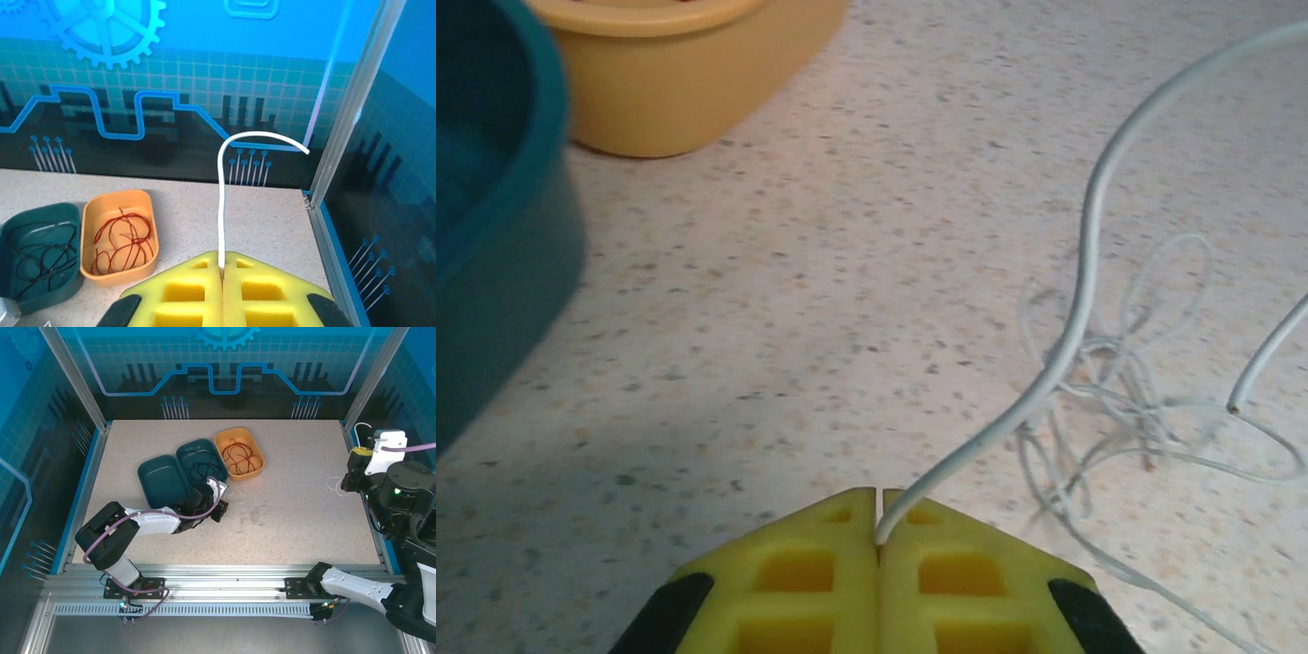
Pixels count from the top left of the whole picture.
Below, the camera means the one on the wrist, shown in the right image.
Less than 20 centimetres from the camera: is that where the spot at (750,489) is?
Yes
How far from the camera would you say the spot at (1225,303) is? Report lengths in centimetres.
The depth is 21.8 centimetres.
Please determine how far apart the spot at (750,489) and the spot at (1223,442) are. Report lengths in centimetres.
That's roughly 16.7 centimetres.
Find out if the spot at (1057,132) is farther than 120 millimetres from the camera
Yes
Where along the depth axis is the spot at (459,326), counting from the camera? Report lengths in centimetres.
That's 10.2 centimetres.
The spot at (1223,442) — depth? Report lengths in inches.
Depth: 7.5 inches.
